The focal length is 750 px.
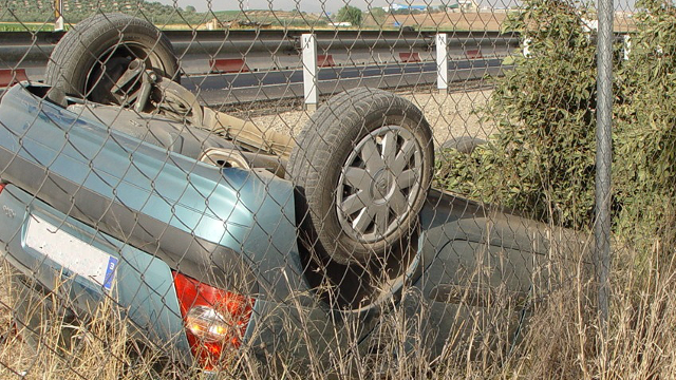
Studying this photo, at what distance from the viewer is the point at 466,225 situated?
3.23 m

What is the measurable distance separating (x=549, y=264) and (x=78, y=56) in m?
2.49

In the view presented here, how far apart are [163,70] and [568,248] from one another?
2.41 meters

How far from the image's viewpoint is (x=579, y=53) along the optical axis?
4.49m

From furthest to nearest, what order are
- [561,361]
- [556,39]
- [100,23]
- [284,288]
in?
[556,39] > [100,23] > [561,361] > [284,288]

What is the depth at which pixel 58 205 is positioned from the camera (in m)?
2.67

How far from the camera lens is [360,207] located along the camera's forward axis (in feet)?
8.82

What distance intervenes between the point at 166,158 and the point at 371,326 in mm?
959

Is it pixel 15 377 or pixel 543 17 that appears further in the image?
pixel 543 17

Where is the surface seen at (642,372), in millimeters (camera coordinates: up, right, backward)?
(-720, 1203, -2971)

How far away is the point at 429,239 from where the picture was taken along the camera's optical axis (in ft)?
9.87

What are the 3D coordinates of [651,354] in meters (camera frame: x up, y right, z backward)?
(-0.68, 1.30, -3.13)

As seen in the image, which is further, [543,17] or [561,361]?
[543,17]

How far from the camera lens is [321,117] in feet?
8.49

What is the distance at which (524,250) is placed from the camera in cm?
343

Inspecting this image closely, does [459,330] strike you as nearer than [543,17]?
Yes

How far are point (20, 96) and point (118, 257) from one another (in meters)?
1.01

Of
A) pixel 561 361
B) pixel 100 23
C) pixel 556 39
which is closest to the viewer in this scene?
pixel 561 361

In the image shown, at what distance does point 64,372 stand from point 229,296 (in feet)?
2.44

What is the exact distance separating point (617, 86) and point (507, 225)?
1730mm

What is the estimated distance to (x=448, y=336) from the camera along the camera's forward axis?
305cm

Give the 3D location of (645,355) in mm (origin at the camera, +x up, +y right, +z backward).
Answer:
(-661, 1230, -3006)

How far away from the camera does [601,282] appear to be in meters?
3.24
